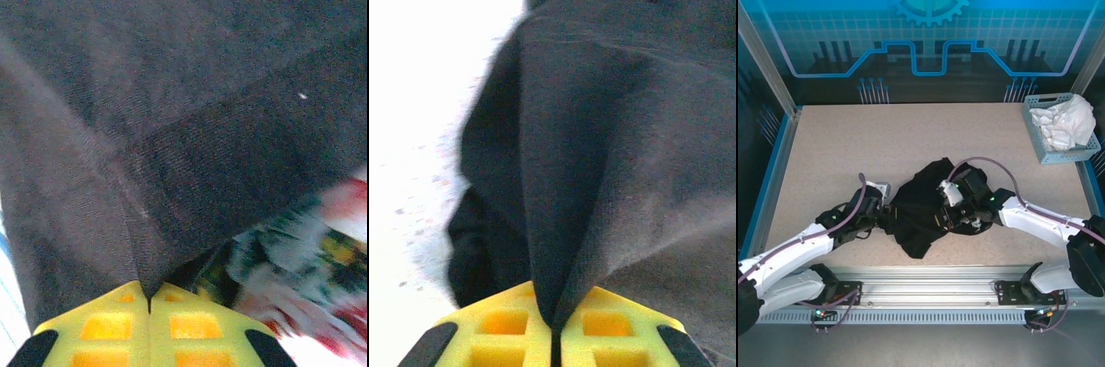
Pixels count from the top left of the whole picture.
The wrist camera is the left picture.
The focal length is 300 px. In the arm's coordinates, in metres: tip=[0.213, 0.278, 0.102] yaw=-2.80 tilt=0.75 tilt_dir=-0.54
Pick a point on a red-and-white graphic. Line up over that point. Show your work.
Red-and-white graphic: pixel (328, 252)
Spot straight below the gripper: (193, 276)
Offset right in the picture ~ 0.048 m
Offset up in the picture ~ 0.014 m
Picture right, in the arm's axes = (cos(yaw), sin(yaw)) = (cos(-2.80), sin(-2.80)) = (-0.942, -0.335)
Picture up, in the arm's axes = (-sin(yaw), cos(yaw)) = (0.335, -0.942)
Move = offset right * picture right + offset up * picture up = 0.048 * (-0.942, -0.335) + 0.014 * (0.335, -0.942) = (-0.041, -0.029) m
New position = tip + move = (0.213, 0.278) + (-0.041, -0.029) = (0.172, 0.249) m
Distance to move = sqrt((-0.041)**2 + (-0.029)**2) = 0.050 m
Already lined up (within 0.02 m)? 0.050 >= 0.02, so no
